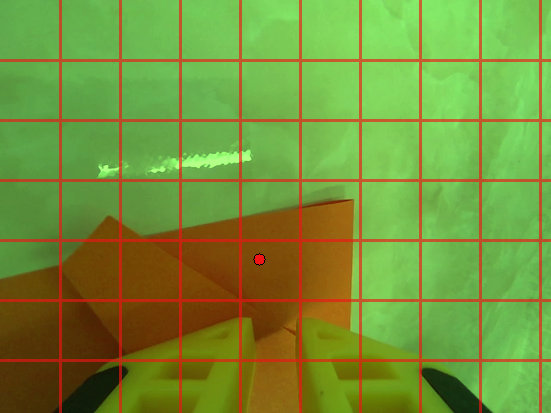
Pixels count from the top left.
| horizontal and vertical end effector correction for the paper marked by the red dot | Left by 4 mm, then up by 21 mm |
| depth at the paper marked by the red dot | 90 mm |
